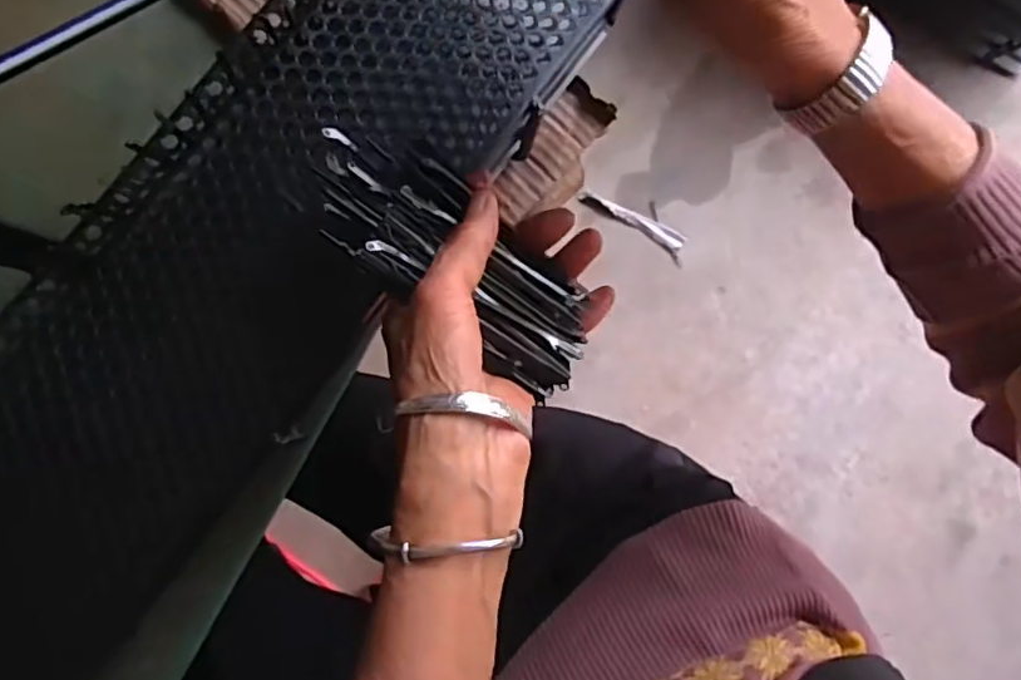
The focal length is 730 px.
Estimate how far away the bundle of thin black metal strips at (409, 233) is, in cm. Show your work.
Opposite edges: (319, 135), (577, 360)
Physical size ≈ 15.9 cm
Size in pixels = √((577 - 319)² + (360 - 135)²) = 342 px
Depth = focal length · physical size / size in pixels = 730 · 15.9 / 342 = 33.9 cm
